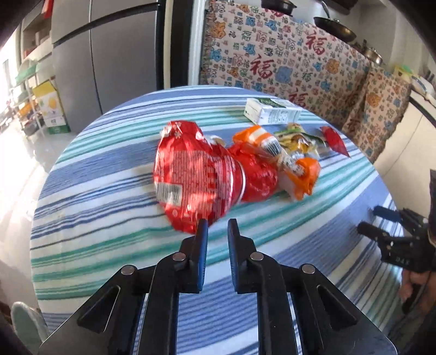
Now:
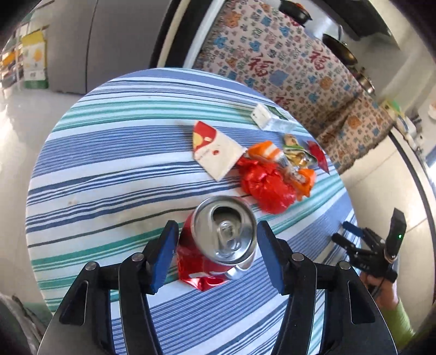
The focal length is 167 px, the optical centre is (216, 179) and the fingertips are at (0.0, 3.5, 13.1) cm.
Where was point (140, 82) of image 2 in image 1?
[129, 110]
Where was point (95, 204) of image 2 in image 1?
[76, 215]
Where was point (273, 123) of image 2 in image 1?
[267, 115]
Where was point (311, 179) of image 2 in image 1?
[311, 169]
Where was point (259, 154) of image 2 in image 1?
[244, 141]
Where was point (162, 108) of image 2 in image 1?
[147, 127]
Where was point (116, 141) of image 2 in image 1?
[100, 164]
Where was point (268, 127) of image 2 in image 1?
[263, 120]
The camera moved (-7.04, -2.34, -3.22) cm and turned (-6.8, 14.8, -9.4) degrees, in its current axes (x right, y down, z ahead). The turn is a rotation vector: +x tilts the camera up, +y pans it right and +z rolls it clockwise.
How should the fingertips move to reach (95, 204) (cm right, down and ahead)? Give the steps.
Same point in image 1: (76, 215)
Lens distortion: too large to triangulate
Depth ≈ 12.1 cm
Right of the camera ≈ -10.9 cm
Down from the camera ≈ 2.2 cm
Offset = (right, down, depth) - fingertips = (-10.9, 2.2, 12.1) - (0.0, 3.5, 13.1) = (-10.9, -1.3, -1.0) cm
If I closed now, would that point be between the fingertips? no
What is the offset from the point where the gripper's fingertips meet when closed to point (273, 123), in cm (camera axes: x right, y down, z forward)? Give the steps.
Same point in image 1: (267, 115)
Lens distortion: small
Corrected for the turn = (267, 115) rotated by (6.8, -14.8, 9.4) degrees = (235, 101)
Parallax in x = 235 - 273 = -38 px
Pixels from centre = 235 - 216 = 19 px
Depth = (focal length × move right - pixels from centre × move ahead) / parallax = (167 × (-7.04) - 19 × (-3.22)) / (-38) = (-1175.68 - (-61.18)) / (-38) = -1114.5 / (-38) = 29.3 cm
Right of the camera ≈ 10.8 cm
Down from the camera ≈ -10.6 cm
Offset = (right, down, depth) - fingertips = (10.8, -10.6, 29.3) - (0.0, 3.5, 13.1) = (10.8, -14.1, 16.2) cm
If I closed now, would that point be between the fingertips? no
